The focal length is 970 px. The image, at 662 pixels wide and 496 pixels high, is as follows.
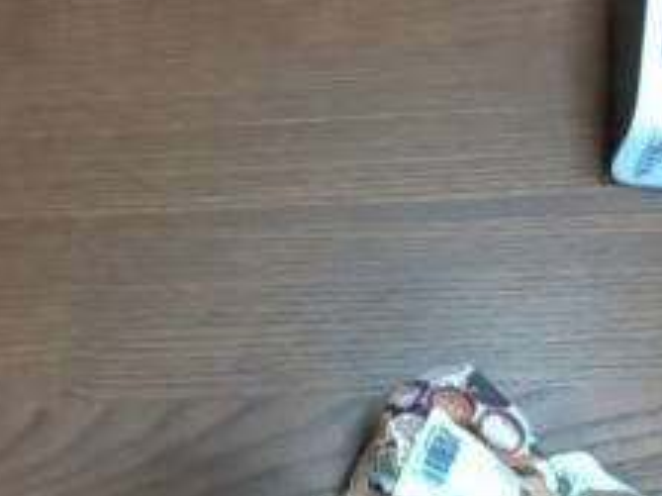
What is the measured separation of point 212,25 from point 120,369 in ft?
0.584

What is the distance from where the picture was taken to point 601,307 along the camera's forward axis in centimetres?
45.1

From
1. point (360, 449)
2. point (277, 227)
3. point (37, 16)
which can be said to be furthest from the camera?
point (37, 16)

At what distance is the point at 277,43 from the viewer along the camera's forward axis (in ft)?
1.614

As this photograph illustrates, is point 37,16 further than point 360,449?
Yes

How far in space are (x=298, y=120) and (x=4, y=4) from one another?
159 millimetres

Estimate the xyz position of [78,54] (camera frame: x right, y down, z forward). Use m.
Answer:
(-0.123, -0.094, 0.489)

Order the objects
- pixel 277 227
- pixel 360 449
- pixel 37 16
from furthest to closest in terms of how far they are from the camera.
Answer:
pixel 37 16
pixel 277 227
pixel 360 449

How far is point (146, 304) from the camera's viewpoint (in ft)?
1.480

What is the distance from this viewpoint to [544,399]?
0.438 m

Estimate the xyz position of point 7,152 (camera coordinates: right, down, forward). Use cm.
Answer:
(-15.5, -4.4, 47.4)

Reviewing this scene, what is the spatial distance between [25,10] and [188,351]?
0.635 feet

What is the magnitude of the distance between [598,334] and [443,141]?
4.69 inches

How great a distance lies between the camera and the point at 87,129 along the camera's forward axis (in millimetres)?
478

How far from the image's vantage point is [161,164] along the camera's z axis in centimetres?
47.2

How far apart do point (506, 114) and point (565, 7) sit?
2.65 inches

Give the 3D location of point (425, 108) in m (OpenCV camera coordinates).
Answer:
(0.047, -0.067, 0.482)

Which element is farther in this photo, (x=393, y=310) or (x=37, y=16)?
(x=37, y=16)

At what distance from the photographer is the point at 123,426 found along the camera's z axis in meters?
0.434

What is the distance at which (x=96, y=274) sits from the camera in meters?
0.455

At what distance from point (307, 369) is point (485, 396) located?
0.082m

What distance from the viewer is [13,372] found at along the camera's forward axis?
0.441 m
